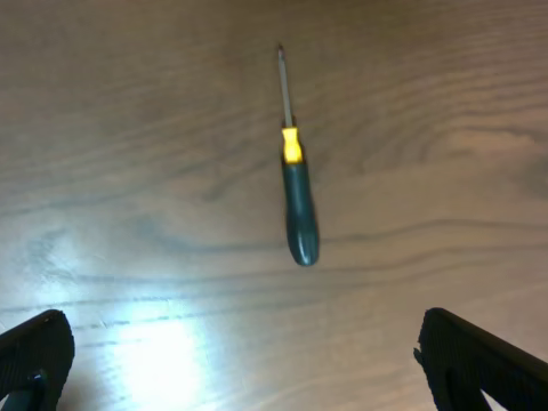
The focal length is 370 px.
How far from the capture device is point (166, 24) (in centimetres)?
22.6

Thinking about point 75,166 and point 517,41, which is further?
point 517,41

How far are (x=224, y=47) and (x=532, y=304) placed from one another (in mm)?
342

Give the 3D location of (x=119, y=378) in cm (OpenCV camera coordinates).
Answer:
(-11.8, 13.2, 27.2)

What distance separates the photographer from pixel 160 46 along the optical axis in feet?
0.749

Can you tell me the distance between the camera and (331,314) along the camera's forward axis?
30.4cm

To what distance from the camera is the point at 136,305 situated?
26.3 cm

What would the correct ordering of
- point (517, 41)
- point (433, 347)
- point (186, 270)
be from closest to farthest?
point (433, 347) < point (186, 270) < point (517, 41)

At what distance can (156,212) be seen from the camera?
251mm

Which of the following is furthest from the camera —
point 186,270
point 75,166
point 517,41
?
point 517,41

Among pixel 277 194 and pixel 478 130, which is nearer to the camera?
pixel 277 194

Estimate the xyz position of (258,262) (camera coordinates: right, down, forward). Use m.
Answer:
(-0.012, 0.042, 0.278)

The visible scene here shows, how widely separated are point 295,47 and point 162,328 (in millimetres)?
222

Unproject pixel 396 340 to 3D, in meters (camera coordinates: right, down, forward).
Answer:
(0.103, 0.115, 0.325)

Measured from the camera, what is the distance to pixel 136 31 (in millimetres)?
223

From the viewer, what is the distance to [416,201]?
11.73 inches

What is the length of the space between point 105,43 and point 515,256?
1.176 ft

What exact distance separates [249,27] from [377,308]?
0.235 meters

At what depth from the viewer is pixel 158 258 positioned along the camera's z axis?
0.259 metres

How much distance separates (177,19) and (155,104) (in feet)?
0.178

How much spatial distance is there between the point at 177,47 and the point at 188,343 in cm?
21.3

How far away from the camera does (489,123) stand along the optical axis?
29.7cm

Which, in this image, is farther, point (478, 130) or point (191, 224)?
point (478, 130)
